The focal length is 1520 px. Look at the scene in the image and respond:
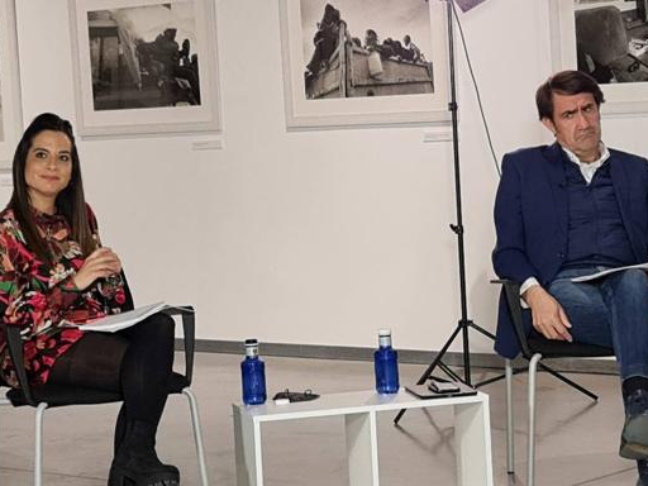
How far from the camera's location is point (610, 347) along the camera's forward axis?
4.83m

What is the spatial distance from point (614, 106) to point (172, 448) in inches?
95.9

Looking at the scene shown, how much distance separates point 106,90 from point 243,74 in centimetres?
93

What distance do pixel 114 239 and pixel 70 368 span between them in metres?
3.84

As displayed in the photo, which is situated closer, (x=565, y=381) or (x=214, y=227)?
(x=565, y=381)

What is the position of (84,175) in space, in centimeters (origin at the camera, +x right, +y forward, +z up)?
(-134, 854, 38)

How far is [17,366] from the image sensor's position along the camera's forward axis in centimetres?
460

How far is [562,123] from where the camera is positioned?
518 centimetres

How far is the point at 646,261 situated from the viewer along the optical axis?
5.11m

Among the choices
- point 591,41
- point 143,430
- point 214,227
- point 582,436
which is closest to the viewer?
point 143,430

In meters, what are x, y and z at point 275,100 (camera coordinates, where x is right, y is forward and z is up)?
(-0.25, 7.82, 0.73)

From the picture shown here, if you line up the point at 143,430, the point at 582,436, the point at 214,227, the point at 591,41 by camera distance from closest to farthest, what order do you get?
the point at 143,430 < the point at 582,436 < the point at 591,41 < the point at 214,227

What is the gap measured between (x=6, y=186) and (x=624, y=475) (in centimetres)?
505

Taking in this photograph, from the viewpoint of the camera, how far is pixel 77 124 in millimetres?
8559

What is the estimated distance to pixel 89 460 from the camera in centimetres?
576

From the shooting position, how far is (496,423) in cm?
597

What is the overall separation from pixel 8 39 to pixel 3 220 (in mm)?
4174

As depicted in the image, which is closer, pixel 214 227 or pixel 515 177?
pixel 515 177

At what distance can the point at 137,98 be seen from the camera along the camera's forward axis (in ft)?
27.3

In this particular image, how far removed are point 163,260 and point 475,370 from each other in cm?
202

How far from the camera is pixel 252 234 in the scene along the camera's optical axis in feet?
26.2

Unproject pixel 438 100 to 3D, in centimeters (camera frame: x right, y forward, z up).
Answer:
(54, 721, 67)
